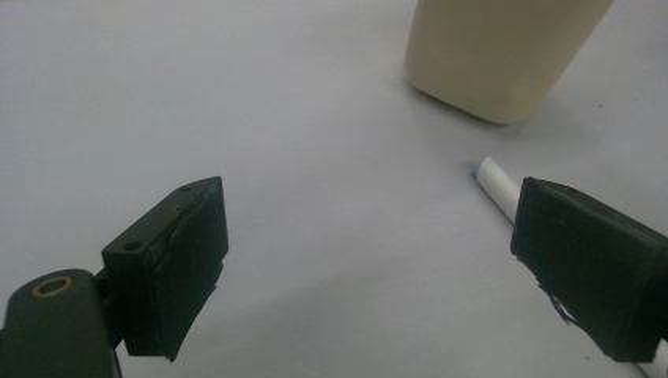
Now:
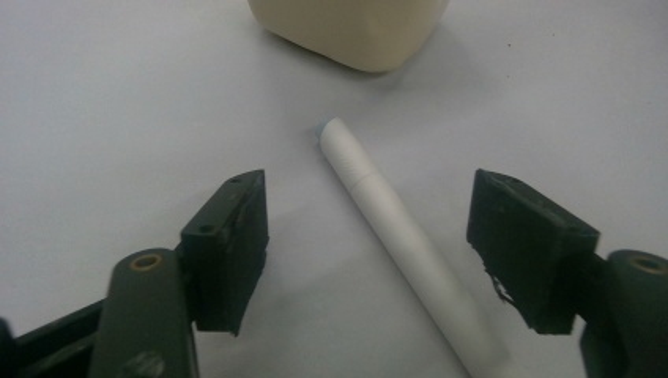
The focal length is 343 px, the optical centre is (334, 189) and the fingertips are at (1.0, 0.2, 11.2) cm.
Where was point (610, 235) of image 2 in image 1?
out of view
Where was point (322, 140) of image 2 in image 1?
[478, 172]
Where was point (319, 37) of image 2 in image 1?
[464, 96]
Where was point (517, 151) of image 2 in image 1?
[622, 188]
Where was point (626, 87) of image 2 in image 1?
out of view
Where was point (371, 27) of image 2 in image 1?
[513, 93]
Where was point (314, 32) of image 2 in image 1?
[461, 92]
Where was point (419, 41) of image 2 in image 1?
[540, 103]
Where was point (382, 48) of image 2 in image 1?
[516, 106]
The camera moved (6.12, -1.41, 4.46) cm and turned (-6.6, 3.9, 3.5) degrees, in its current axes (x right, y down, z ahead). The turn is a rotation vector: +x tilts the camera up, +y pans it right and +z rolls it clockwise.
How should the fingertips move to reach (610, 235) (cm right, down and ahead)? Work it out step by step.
Same point in image 1: out of view, so can't triangulate
Depth by eye: about 12.2 cm
Right of the camera = (x - centre x) * depth / focal length = (610 - 334) * 12.2 / 343 = 9.8 cm
Down from the camera = (y - centre y) * depth / focal length = (235 - 189) * 12.2 / 343 = 1.6 cm
From the fingertips = (right, down, depth) - fingertips = (9.8, 1.6, 12.2) - (1.0, 0.2, 11.2) = (8.8, 1.4, 1.0) cm
Is that point where the fingertips would close? no
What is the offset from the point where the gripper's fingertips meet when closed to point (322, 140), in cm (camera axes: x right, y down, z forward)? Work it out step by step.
Same point in image 1: (478, 172)
Lens distortion: small
Corrected for the turn = (478, 172) rotated by (6.6, -3.9, -3.5) degrees = (451, 125)
Parallax in x = 451 - 322 = 129 px
Pixels from centre = 451 - 334 = 117 px
Depth = (focal length * move right - pixels from centre * move ahead) / parallax = (343 * 6.12 - 117 * 4.46) / 129 = (2099.16 - 521.82) / 129 = 1577.34 / 129 = 12.2 cm
Right of the camera = (x - centre x) * depth / focal length = (322 - 334) * 12.2 / 343 = -0.4 cm
Down from the camera = (y - centre y) * depth / focal length = (140 - 189) * 12.2 / 343 = -1.7 cm
From the fingertips = (right, down, depth) - fingertips = (-0.4, -1.7, 12.2) - (1.0, 0.2, 11.2) = (-1.4, -1.9, 1.0) cm
Is that point where the fingertips would close? no
